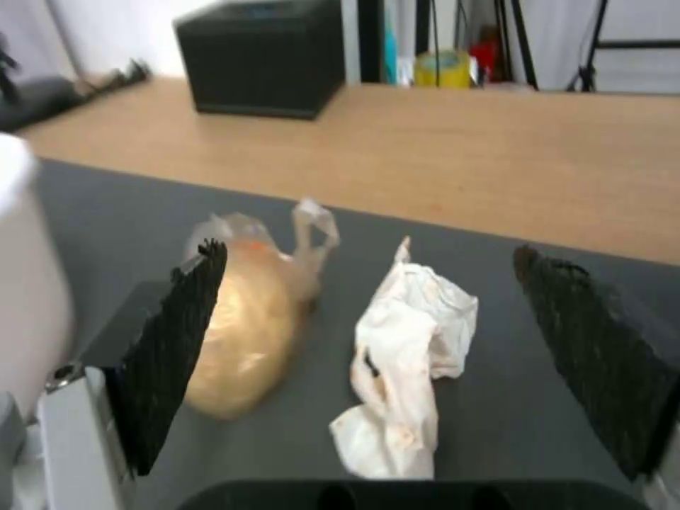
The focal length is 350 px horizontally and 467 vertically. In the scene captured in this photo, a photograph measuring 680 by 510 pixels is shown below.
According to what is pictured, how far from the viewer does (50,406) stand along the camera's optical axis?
0.064 metres

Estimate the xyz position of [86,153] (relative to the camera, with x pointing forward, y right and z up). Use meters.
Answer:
(0.462, -0.342, 0.104)

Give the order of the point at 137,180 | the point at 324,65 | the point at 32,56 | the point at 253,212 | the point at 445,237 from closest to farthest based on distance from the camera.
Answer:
the point at 445,237
the point at 253,212
the point at 137,180
the point at 324,65
the point at 32,56

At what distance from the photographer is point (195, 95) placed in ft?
1.644

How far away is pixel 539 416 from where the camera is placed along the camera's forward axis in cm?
17.5

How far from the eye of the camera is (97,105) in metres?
0.590

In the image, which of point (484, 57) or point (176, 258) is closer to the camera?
point (176, 258)

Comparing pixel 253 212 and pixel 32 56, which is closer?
pixel 253 212

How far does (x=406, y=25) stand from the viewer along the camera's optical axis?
1097mm

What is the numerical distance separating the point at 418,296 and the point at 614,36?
267.1 cm

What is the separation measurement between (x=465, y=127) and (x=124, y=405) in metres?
0.393

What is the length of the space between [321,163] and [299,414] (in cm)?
23.1

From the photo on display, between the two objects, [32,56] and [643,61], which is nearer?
[32,56]

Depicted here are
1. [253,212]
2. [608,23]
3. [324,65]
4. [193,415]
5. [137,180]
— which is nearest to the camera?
[193,415]

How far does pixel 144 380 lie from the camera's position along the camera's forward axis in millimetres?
78

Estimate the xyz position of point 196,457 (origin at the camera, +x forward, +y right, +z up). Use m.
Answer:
(0.181, -0.076, -0.080)

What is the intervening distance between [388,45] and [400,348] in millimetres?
686

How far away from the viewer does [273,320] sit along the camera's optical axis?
185 millimetres

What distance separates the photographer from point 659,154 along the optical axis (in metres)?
0.316

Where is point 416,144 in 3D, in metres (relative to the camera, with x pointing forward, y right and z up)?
(0.379, 0.083, 0.092)

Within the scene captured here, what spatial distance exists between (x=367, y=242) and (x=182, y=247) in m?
0.161

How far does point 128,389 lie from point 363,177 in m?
0.291

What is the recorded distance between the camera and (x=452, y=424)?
0.178m
